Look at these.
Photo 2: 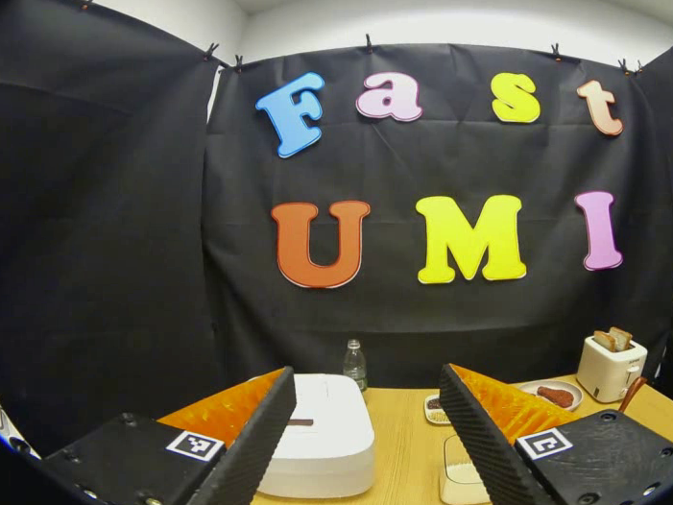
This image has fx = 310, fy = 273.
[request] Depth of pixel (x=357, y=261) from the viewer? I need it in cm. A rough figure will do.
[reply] 91 cm
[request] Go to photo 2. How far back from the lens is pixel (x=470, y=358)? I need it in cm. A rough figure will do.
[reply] 82 cm
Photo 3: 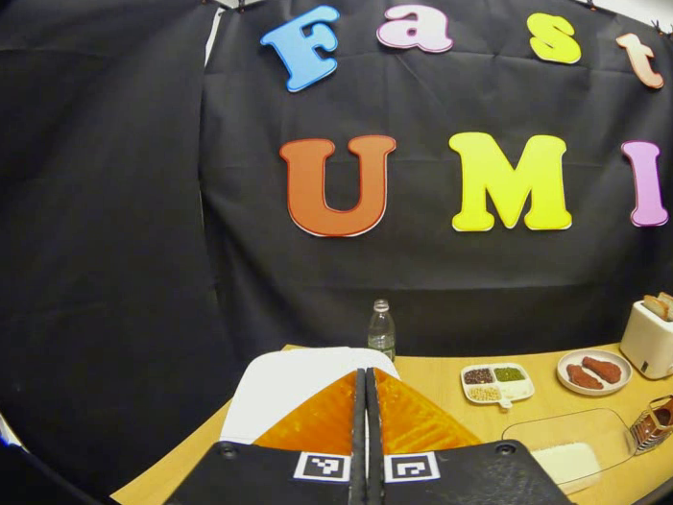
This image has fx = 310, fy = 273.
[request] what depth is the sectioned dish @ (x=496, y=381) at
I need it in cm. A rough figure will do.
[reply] 53 cm
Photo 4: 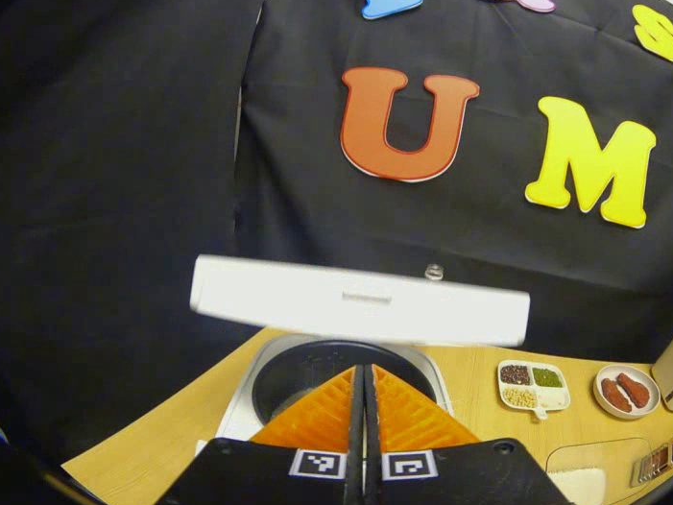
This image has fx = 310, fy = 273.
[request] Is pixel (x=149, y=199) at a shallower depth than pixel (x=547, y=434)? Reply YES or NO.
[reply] NO
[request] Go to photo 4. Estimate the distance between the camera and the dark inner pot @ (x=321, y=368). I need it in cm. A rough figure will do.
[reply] 36 cm
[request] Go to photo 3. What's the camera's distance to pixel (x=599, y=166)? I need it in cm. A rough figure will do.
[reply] 57 cm
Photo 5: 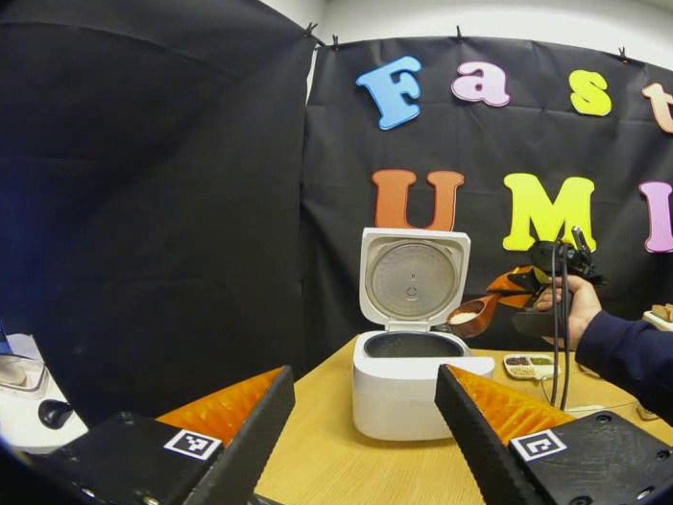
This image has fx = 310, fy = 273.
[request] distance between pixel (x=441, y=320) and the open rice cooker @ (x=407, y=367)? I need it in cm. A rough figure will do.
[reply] 26 cm
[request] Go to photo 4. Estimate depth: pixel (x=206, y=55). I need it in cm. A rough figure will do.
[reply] 51 cm
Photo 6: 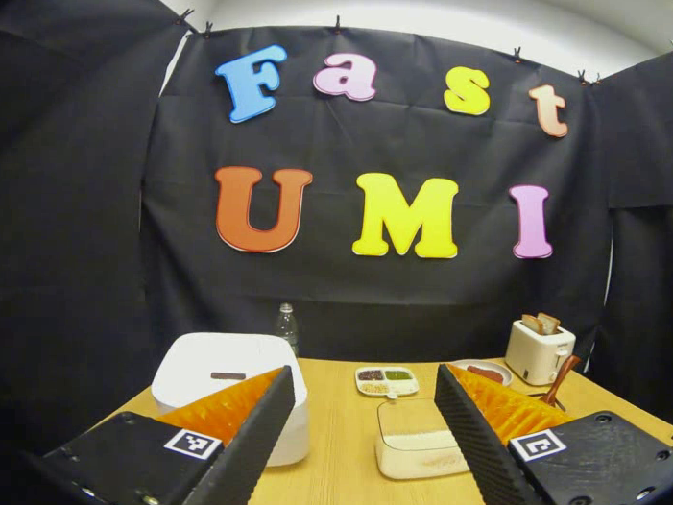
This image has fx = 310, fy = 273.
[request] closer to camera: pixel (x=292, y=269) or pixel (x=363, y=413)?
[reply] pixel (x=363, y=413)
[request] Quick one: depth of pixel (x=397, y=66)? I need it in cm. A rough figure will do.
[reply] 88 cm
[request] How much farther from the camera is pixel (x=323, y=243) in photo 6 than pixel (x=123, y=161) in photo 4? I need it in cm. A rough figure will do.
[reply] 44 cm
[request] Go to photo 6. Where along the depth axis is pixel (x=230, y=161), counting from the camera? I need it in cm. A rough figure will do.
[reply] 89 cm
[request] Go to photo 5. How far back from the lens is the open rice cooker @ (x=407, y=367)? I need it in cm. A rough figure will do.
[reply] 40 cm
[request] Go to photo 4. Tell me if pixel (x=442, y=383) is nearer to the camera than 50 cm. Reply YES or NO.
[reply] YES
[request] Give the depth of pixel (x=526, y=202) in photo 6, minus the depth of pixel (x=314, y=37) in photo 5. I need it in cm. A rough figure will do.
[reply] -14 cm
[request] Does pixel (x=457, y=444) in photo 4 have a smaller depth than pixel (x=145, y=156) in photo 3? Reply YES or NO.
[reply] YES
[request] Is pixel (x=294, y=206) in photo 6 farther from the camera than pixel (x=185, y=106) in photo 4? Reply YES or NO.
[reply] YES
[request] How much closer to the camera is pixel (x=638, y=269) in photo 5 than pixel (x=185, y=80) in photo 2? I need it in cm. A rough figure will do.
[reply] 18 cm
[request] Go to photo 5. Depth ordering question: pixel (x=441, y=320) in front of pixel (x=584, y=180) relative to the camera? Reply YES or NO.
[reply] YES
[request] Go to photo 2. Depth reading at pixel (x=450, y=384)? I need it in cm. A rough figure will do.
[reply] 13 cm
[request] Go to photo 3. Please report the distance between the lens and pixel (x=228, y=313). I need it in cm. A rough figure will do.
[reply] 88 cm
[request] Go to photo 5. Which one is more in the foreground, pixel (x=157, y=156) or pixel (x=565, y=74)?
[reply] pixel (x=157, y=156)
